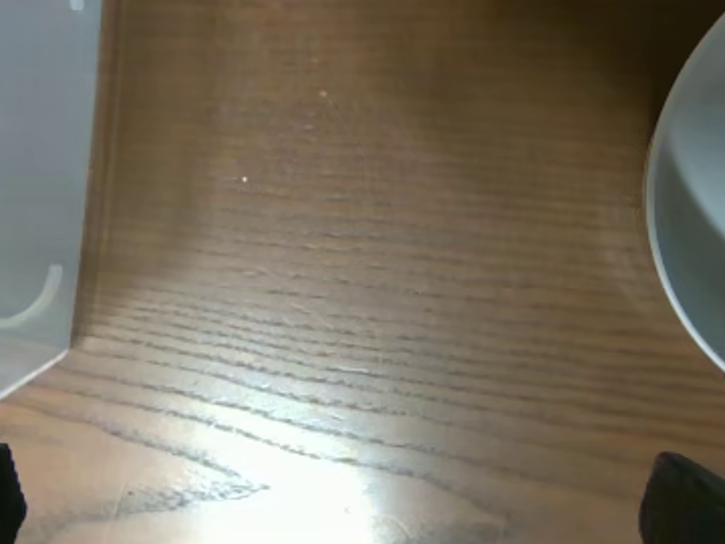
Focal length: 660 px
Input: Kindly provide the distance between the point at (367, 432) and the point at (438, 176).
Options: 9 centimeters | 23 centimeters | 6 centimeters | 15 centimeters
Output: 9 centimeters
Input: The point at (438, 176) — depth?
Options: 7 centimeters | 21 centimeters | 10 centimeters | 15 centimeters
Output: 21 centimeters
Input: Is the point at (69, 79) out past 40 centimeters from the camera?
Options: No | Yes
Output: No
